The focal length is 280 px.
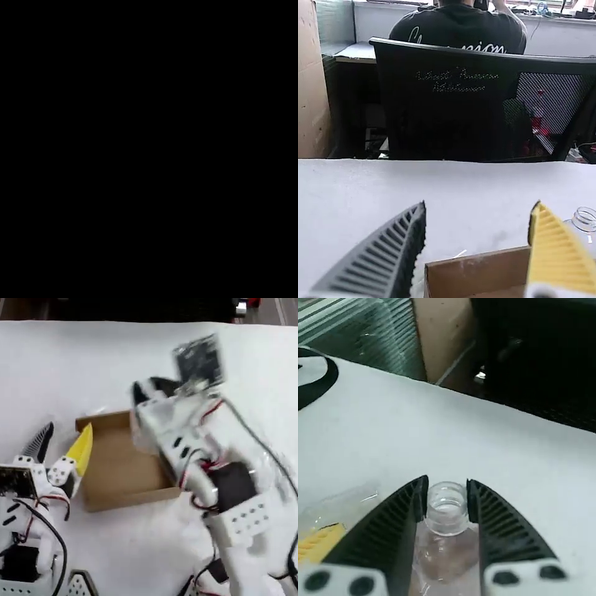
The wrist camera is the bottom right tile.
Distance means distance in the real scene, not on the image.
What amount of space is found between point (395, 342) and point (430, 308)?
0.23 meters

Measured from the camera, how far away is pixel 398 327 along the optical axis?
1.06 m

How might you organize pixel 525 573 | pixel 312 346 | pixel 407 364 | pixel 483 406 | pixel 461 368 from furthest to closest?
1. pixel 461 368
2. pixel 407 364
3. pixel 312 346
4. pixel 483 406
5. pixel 525 573

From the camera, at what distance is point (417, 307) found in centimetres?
109.2

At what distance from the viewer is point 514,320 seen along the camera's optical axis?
1.574 ft

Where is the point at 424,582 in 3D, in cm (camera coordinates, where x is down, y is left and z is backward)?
(15.1, 2.5, -31.4)

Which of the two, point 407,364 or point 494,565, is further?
point 407,364

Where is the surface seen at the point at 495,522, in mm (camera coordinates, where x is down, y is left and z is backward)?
(29, -19, -107)

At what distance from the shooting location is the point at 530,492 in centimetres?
38.8

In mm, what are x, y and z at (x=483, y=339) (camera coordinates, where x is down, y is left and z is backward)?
(-218, -74, -566)

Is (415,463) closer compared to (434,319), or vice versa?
(415,463)

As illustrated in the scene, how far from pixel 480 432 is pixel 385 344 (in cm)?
72.4

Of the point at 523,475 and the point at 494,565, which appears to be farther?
the point at 523,475

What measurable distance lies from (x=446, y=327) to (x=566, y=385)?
3.019ft

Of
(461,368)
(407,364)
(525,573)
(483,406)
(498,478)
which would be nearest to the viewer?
(525,573)

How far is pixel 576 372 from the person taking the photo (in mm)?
503

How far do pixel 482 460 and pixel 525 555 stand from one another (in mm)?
345

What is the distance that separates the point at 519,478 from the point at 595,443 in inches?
5.67

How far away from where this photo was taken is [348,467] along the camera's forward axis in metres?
0.44

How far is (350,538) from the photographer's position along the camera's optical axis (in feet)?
0.31

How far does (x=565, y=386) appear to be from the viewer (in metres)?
0.55

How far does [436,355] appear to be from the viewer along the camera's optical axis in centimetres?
132.1

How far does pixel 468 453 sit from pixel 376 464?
0.473ft
